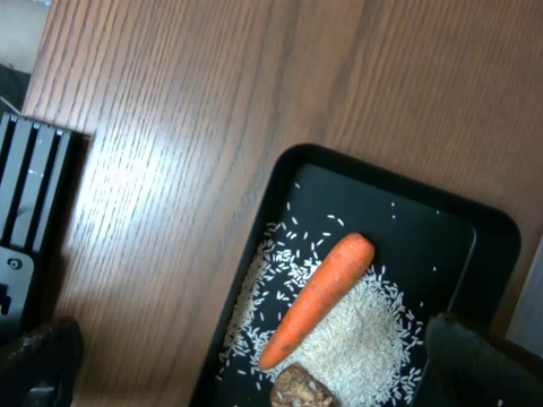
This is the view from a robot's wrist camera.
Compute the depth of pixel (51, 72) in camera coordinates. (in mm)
I'd estimate 295 millimetres.
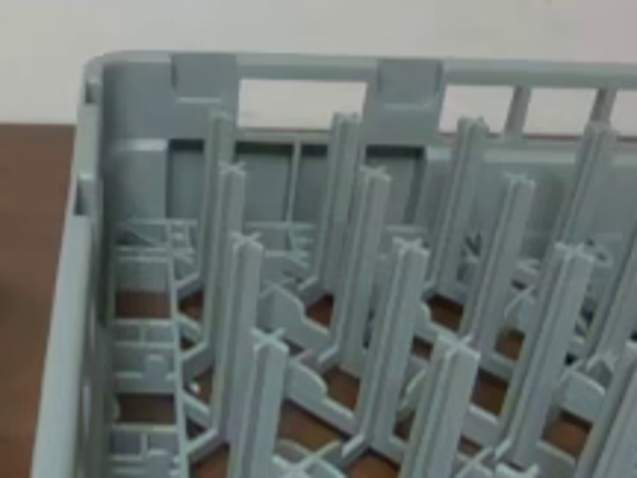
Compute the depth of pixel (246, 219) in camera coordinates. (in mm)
I'd estimate 488 millimetres.
